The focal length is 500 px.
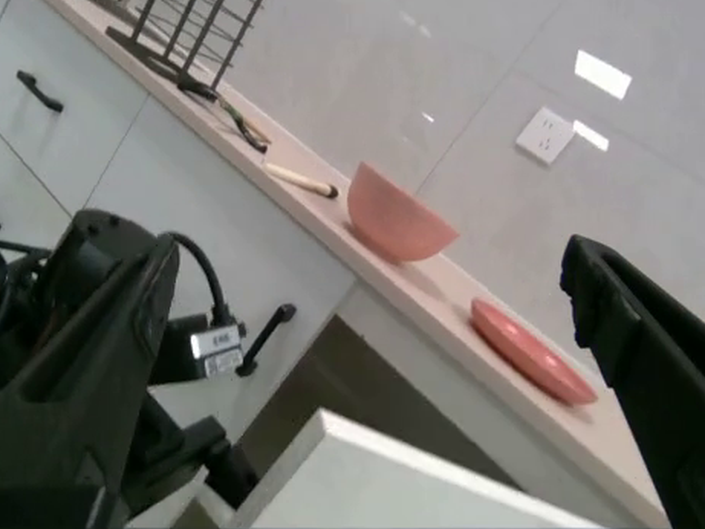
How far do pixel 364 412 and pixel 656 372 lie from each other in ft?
1.487

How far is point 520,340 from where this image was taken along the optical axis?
2.048 ft

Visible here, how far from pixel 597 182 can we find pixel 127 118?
0.831 meters

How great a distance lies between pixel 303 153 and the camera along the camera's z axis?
3.563 feet

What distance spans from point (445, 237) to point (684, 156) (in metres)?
0.636

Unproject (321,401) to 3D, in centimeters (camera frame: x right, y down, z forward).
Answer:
(-3.4, 14.7, 53.8)

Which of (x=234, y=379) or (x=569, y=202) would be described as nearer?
(x=234, y=379)

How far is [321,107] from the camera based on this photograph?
4.028ft

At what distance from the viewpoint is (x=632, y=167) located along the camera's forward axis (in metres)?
0.949

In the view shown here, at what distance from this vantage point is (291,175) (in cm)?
61.4

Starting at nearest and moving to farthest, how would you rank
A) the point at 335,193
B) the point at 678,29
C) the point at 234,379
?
the point at 234,379 < the point at 335,193 < the point at 678,29

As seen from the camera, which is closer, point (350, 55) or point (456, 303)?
point (456, 303)

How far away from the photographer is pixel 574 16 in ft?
3.283

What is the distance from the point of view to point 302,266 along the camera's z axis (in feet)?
1.785

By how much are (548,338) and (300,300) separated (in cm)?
63.6

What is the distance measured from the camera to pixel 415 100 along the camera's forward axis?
1128 millimetres

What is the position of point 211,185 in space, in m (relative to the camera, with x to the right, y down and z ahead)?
(-0.171, -0.095, 0.600)

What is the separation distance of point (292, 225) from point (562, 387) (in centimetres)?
32.0

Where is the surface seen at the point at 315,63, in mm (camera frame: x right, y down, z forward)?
(-94, -499, 1241)

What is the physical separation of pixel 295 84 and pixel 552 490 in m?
1.097

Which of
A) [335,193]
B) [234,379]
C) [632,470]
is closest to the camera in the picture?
[632,470]

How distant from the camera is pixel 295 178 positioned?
2.049 ft

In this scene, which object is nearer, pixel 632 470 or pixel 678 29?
pixel 632 470
